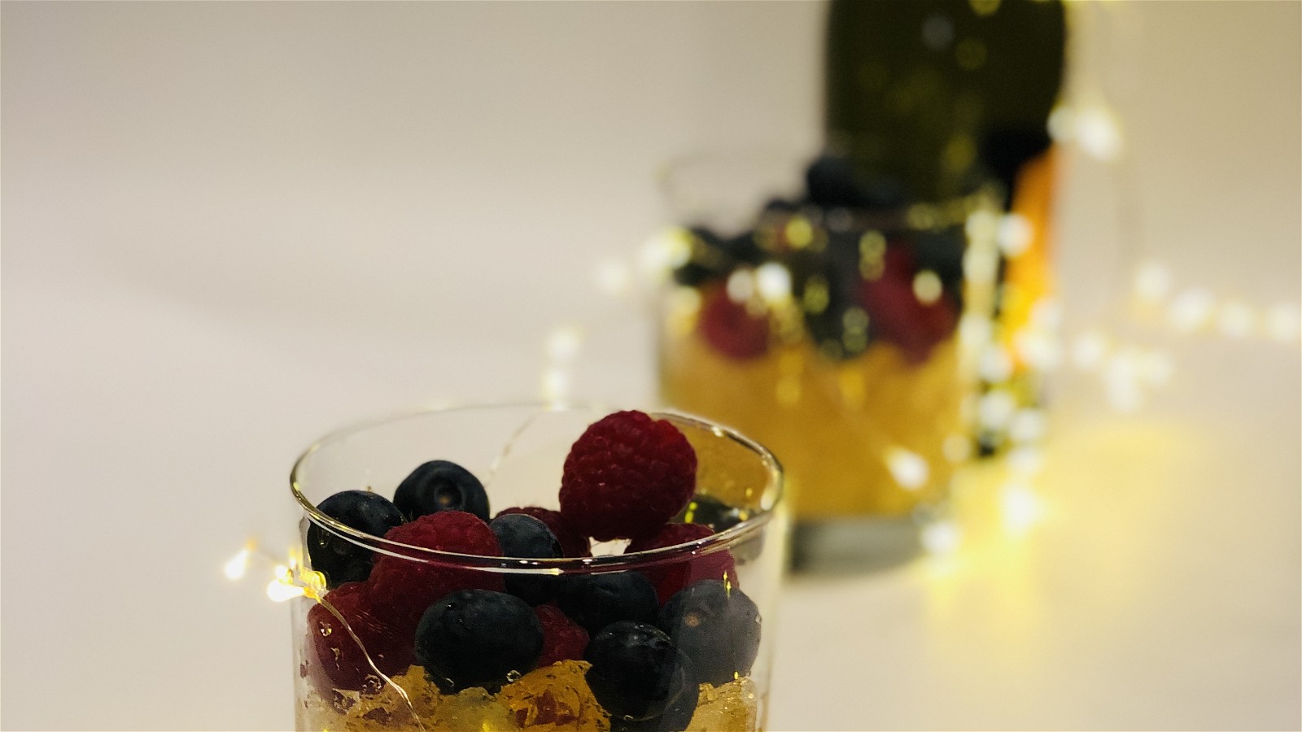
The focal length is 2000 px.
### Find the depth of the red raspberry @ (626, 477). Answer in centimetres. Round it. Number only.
31

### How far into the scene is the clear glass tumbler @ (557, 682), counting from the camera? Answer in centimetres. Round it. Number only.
28

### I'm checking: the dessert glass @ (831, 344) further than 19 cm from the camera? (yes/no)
Yes.

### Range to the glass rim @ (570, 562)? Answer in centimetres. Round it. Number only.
28

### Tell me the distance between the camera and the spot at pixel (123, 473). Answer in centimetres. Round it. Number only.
51

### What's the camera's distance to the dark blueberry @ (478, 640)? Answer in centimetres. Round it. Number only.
27

